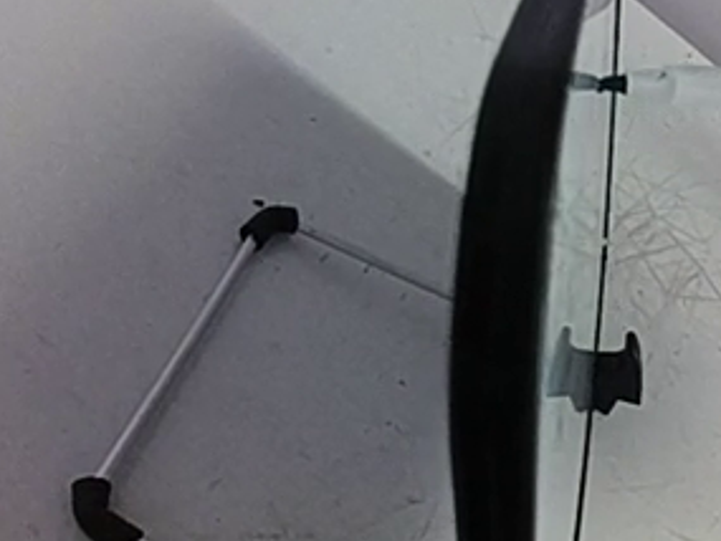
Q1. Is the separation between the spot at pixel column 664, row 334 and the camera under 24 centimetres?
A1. Nope

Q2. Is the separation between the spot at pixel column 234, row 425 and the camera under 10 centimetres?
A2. Nope

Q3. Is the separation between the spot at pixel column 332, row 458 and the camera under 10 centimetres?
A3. Nope

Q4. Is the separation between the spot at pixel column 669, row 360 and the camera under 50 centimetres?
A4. Yep

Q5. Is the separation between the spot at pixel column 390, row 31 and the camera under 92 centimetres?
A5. Yep

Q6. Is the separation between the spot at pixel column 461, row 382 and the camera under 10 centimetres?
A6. Yep

